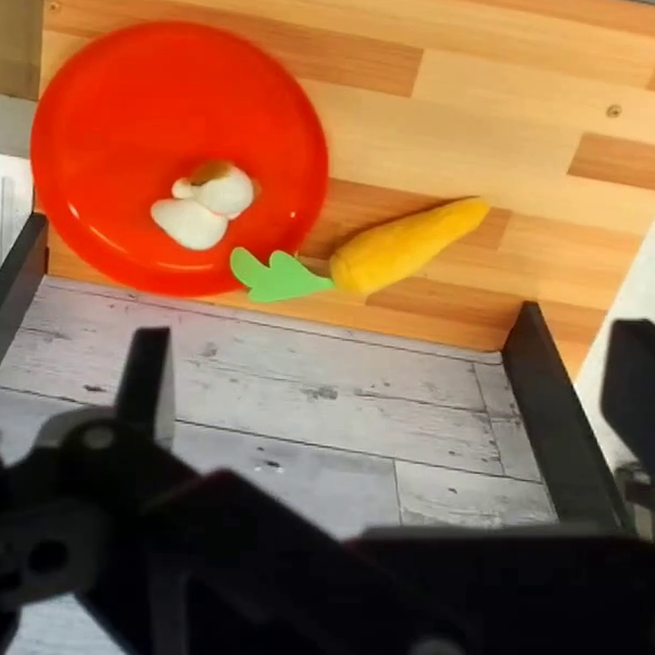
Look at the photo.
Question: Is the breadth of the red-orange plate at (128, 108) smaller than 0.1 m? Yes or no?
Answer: No

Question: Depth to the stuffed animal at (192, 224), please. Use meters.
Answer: That's 0.488 m.

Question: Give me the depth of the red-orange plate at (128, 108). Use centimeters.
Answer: The depth is 48.7 cm.

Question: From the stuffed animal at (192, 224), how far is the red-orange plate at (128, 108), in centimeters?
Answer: 8.1 cm or so.

